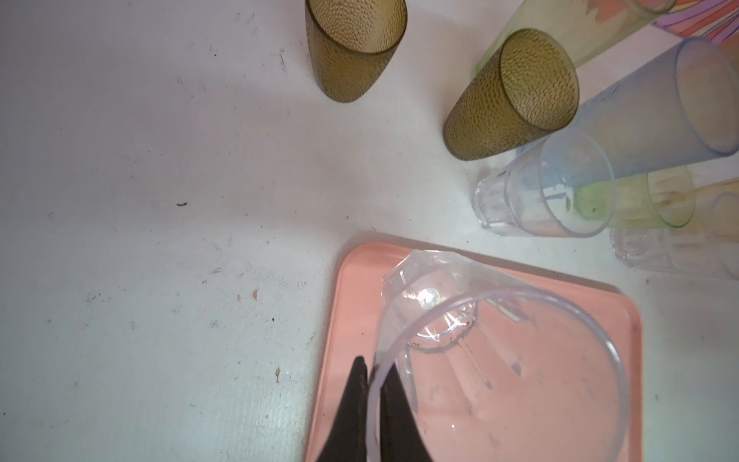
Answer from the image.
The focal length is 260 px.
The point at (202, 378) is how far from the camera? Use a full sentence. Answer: The point at (202, 378) has a depth from the camera of 19.8 centimeters.
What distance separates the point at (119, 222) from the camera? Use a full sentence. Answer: The estimated depth of the point at (119, 222) from the camera is 19.4 centimeters.
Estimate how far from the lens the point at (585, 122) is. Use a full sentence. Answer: The point at (585, 122) has a depth from the camera of 22.7 centimeters.
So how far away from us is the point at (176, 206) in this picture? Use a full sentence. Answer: The estimated depth of the point at (176, 206) from the camera is 20.5 centimeters.
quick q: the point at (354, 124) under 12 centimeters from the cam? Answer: no
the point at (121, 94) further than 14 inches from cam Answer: no
